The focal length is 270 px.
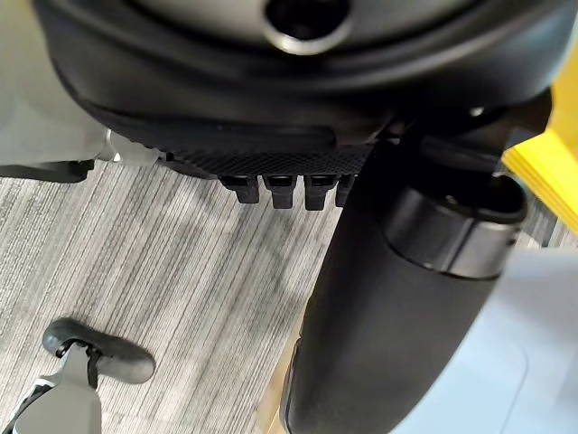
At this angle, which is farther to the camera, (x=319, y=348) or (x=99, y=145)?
(x=99, y=145)

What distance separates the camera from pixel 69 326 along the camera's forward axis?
46.5cm

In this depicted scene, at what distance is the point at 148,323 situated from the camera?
1.661 feet

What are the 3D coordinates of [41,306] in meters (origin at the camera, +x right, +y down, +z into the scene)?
(-0.433, 0.127, 0.454)

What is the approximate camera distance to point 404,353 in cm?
7.8

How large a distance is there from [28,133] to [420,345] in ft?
0.885

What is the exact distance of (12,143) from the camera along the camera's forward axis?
18.5 cm

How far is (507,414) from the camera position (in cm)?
26.8

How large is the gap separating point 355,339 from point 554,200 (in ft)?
2.585

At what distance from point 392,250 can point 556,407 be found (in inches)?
11.97

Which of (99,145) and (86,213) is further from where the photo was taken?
(86,213)

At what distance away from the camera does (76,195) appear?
456 millimetres

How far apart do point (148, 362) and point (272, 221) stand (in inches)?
13.54

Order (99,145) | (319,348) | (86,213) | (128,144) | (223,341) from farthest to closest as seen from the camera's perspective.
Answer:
(223,341) > (86,213) > (128,144) > (99,145) > (319,348)

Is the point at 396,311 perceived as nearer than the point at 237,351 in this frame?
Yes

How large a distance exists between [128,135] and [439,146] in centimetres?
7.1

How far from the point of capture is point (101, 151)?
0.287 metres

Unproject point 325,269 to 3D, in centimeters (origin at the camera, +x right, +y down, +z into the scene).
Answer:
(0.7, 1.2, 8.5)

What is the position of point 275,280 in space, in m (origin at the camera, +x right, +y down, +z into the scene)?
(-0.057, 0.108, 0.582)

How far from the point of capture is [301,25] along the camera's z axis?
0.043 metres

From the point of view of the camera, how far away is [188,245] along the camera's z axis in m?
0.516

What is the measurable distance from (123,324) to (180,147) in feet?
1.794

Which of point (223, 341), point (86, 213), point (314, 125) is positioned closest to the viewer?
point (314, 125)
